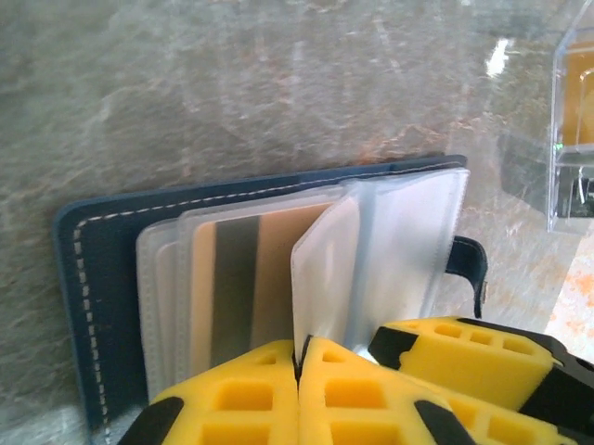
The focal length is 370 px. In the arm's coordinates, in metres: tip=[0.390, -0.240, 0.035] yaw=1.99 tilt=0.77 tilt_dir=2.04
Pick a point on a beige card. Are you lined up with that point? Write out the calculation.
Beige card: pixel (279, 279)
Where the gripper would land if lowered straight down: (262, 332)
Offset right in the picture ≈ 0.007 m
Offset up in the picture ≈ 0.014 m
Picture right, in the arm's axes = (cos(yaw), sin(yaw)) = (cos(1.99), sin(1.99)) = (-0.407, 0.913)
Picture up, in the arm's axes = (-sin(yaw), cos(yaw)) = (-0.913, -0.407)
Move = offset right · picture right + offset up · picture up = 0.007 · (-0.407, 0.913) + 0.014 · (-0.913, -0.407) = (-0.016, 0.001) m
Goal = tip + move = (0.390, -0.240) + (-0.016, 0.001) = (0.374, -0.239) m
Distance to move = √((-0.016)² + 0.001²) = 0.016 m
Lined up (within 0.02 m)? 0.016 < 0.02, so yes
